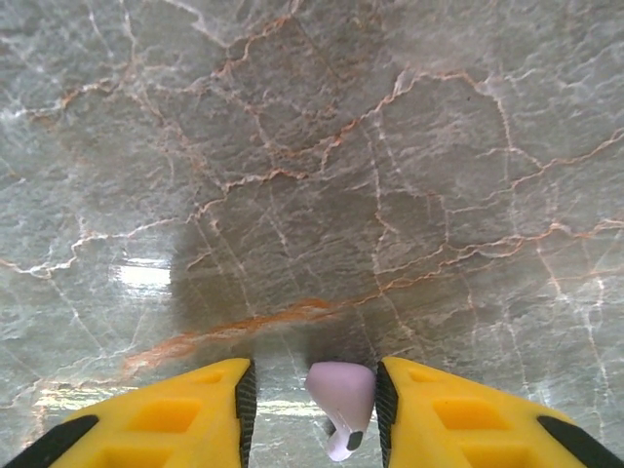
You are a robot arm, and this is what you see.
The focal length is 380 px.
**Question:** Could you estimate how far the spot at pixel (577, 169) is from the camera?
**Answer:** Looks like 0.073 m.

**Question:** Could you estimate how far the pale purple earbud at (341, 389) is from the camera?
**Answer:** Looks like 0.086 m.

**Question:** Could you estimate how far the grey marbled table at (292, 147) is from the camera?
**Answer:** Looks like 0.071 m.

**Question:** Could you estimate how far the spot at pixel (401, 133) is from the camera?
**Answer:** Looks like 0.070 m.

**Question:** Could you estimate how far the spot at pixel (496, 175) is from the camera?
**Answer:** Looks like 0.073 m.

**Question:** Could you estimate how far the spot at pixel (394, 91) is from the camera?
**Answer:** Looks like 0.067 m.

